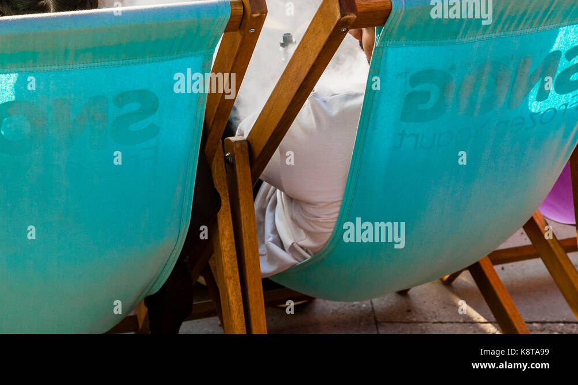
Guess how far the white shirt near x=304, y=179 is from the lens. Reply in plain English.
The white shirt near x=304, y=179 sits 1733 millimetres from the camera.
